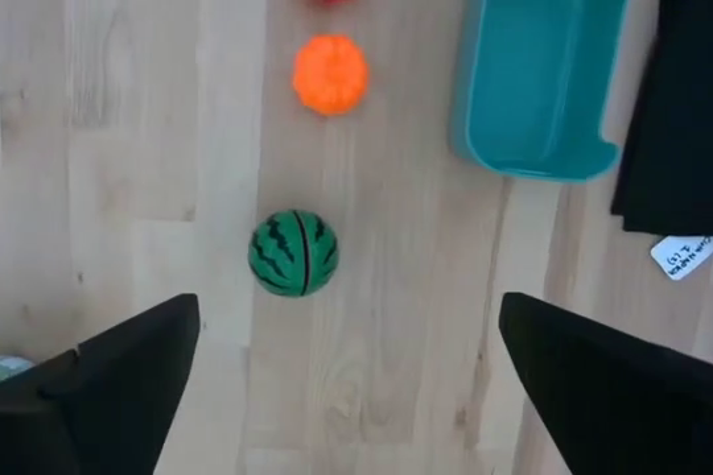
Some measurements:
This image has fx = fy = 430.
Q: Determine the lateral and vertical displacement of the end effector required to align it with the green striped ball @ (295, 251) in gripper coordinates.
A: Move the gripper 2.3cm left and 4.4cm down.
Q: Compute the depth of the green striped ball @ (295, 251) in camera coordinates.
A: The depth is 27.3cm.
